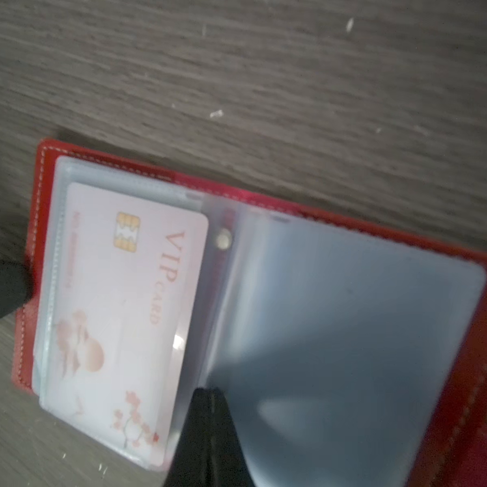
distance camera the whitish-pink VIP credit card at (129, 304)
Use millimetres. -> 91 mm
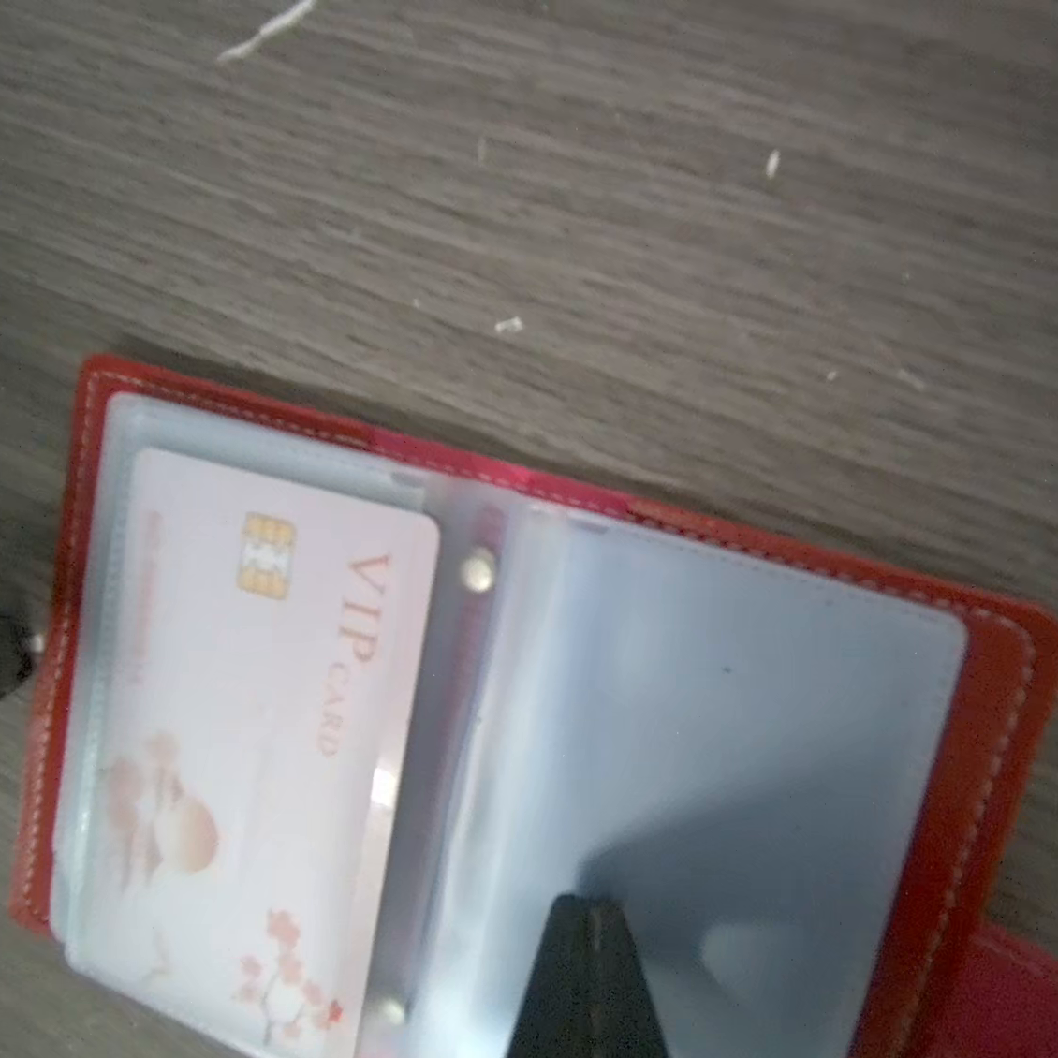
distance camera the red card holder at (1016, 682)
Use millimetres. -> 82 mm
